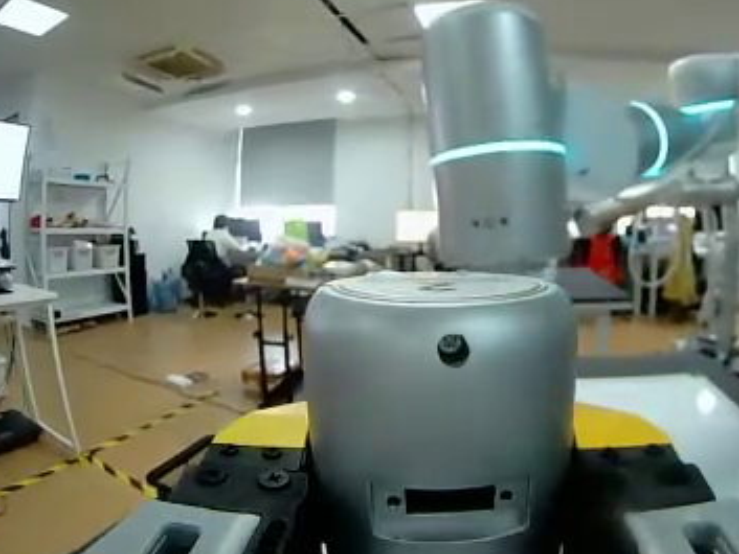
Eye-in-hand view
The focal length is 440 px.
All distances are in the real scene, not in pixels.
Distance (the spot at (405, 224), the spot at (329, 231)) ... 0.9 meters
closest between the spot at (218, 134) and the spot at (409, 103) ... The spot at (409, 103)
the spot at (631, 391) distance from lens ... 0.6 meters
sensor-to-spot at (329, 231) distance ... 5.4 meters
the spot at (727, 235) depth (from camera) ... 1.7 meters
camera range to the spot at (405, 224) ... 5.1 meters
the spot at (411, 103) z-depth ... 4.9 meters
